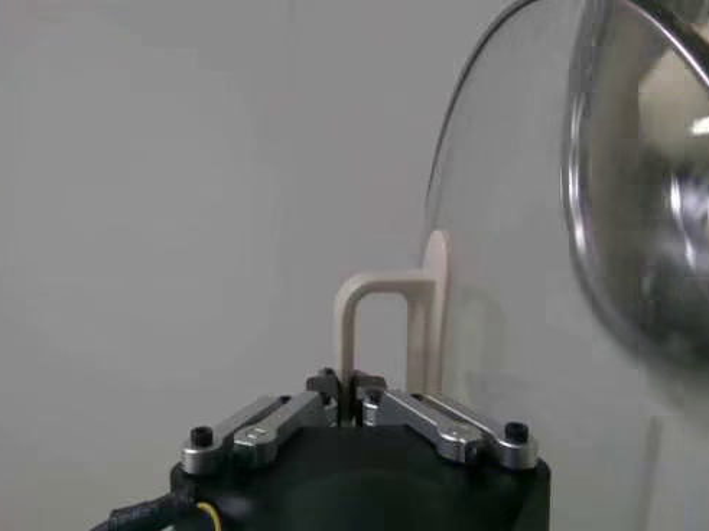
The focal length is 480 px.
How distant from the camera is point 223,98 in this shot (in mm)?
542

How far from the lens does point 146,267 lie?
1.865 ft

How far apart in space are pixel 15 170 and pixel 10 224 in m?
0.07

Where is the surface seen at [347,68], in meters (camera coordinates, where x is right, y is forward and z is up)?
(-0.009, 0.530, 0.219)

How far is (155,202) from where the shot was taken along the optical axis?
55.9 centimetres

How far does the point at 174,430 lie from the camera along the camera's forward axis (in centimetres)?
58.7

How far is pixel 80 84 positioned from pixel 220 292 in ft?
0.98

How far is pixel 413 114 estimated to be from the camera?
21.12 inches

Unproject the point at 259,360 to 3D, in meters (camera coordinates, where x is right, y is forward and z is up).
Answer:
(-0.117, 0.574, -0.116)

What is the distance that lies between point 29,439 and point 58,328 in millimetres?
163

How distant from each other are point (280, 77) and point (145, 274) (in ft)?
0.94

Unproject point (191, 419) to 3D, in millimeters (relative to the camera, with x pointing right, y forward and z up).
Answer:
(-208, 586, -195)

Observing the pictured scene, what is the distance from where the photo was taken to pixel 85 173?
55.7 centimetres

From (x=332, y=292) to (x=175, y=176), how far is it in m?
0.23

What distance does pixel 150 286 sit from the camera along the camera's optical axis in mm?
571

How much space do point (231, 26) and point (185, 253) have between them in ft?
0.88

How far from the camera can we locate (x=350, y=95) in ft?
1.75

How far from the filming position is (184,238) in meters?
0.56
